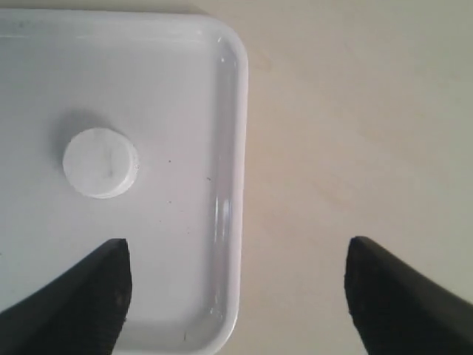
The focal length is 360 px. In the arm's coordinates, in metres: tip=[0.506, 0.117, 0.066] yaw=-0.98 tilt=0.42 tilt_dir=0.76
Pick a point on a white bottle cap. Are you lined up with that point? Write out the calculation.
White bottle cap: at (100, 159)
Spot straight below the gripper: (246, 228)
Gap right in the image ~ -0.085 m
Gap up in the image ~ 0.039 m
Image right, in the arm's axes = (cos(yaw), sin(yaw)) = (cos(-0.98), sin(-0.98)) = (0.557, -0.830)
Image up, in the arm's axes = (-sin(yaw), cos(yaw)) = (0.830, 0.557)
Move = gap right * image right + gap up * image up = -0.085 * (0.557, -0.830) + 0.039 * (0.830, 0.557) = (-0.015, 0.092) m
Target = tip + move = (0.506, 0.117) + (-0.015, 0.092) = (0.491, 0.209) m
Length of the move = sqrt((-0.015)**2 + 0.092**2) = 0.093 m
Lined up (within 0.02 m)? 0.093 >= 0.02, so no
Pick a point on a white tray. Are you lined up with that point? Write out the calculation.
White tray: at (161, 79)
Spot straight below the gripper: (246, 228)
Gap right in the image ~ -0.055 m
Gap up in the image ~ 0.091 m
Image right, in the arm's axes = (cos(yaw), sin(yaw)) = (cos(-0.98), sin(-0.98)) = (0.557, -0.830)
Image up, in the arm's axes = (-sin(yaw), cos(yaw)) = (0.830, 0.557)
Move = gap right * image right + gap up * image up = -0.055 * (0.557, -0.830) + 0.091 * (0.830, 0.557) = (0.045, 0.096) m
Target = tip + move = (0.506, 0.117) + (0.045, 0.096) = (0.551, 0.213) m
Length of the move = sqrt(0.045**2 + 0.096**2) = 0.106 m
Lined up (within 0.02 m)? 0.106 >= 0.02, so no
